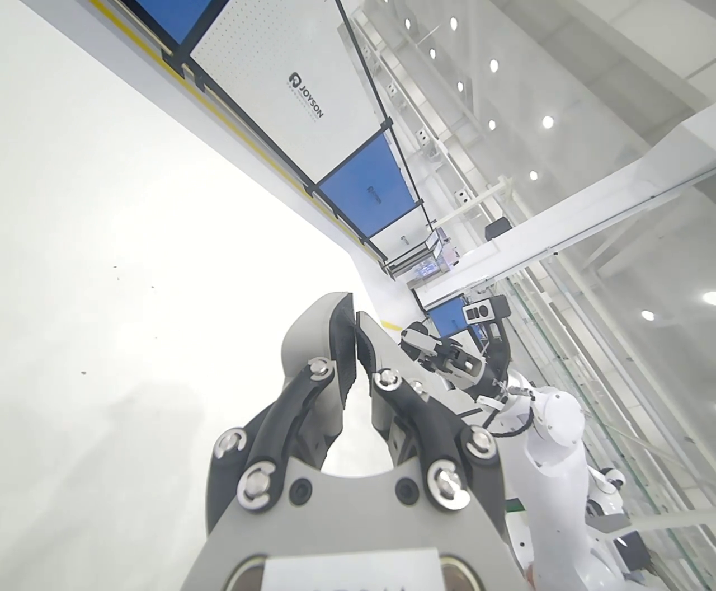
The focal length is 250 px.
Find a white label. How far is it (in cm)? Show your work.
Pixel: (401, 569)
Edge pixels: (264, 569), (440, 569)
Apparent size = 440 − 264 = 176 px
Physical size ≈ 3.4 cm
Depth = focal length × physical size / apparent size = 250 × 3.4 / 176 = 4.8 cm
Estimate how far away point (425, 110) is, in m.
4.870
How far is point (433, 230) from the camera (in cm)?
299.5
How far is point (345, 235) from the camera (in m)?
2.560
